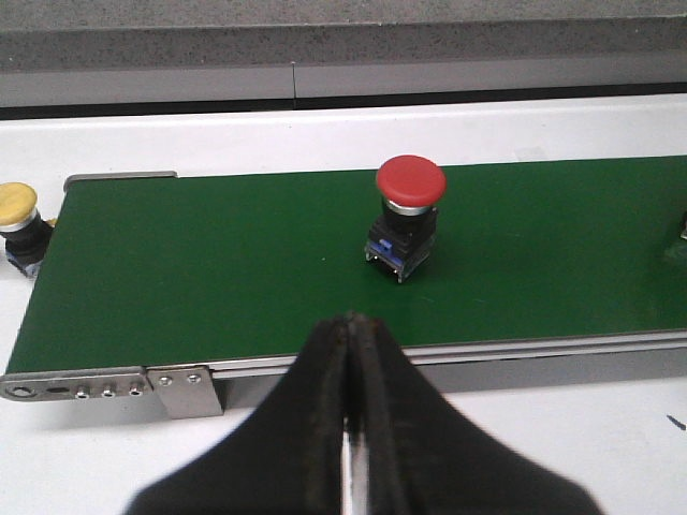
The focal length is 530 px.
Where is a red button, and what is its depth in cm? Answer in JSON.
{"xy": [411, 181], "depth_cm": 28.2}
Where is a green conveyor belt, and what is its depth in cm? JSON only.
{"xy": [199, 268], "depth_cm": 33.3}
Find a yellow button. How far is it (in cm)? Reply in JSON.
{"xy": [17, 195], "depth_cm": 36.1}
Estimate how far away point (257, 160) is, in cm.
49.3
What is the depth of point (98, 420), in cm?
33.7
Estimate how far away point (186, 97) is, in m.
0.528
